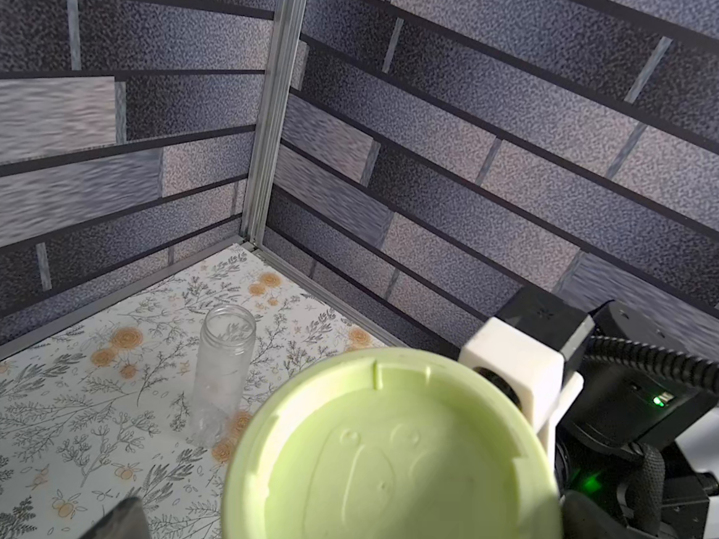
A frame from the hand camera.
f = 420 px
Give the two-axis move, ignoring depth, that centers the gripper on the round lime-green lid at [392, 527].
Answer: 10 mm right and 1 mm down to line up with the round lime-green lid at [392, 527].
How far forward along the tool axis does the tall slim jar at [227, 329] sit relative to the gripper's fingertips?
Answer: Close to 293 mm.
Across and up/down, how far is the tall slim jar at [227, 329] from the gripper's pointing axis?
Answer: In the gripper frame, pointing the fingers straight at the tall slim jar at [227, 329] calls for a shift of 121 mm left and 148 mm down.
